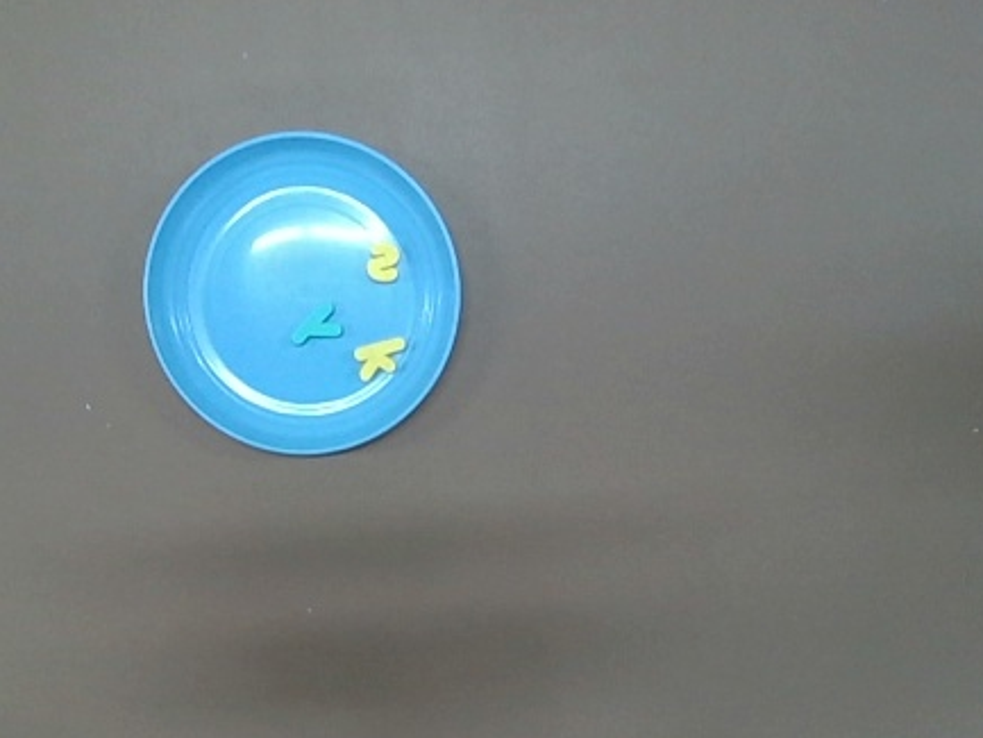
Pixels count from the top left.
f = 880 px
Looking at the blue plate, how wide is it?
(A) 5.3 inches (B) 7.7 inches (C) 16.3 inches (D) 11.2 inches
B

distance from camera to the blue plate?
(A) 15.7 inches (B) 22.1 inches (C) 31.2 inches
B

